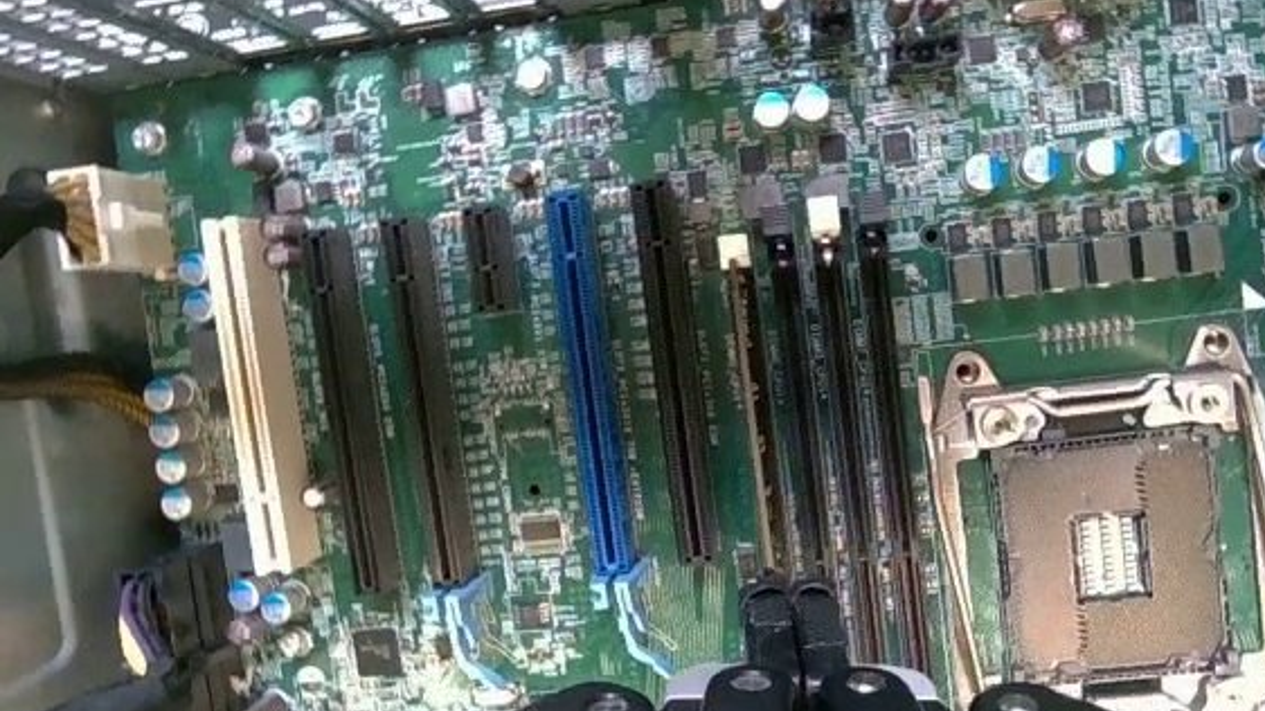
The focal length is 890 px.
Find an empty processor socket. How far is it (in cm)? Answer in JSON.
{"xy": [1101, 532], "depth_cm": 20.6}
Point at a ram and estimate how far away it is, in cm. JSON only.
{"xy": [752, 406], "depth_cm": 20.7}
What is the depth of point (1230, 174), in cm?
20.0
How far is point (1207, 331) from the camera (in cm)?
20.1
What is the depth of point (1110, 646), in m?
0.207
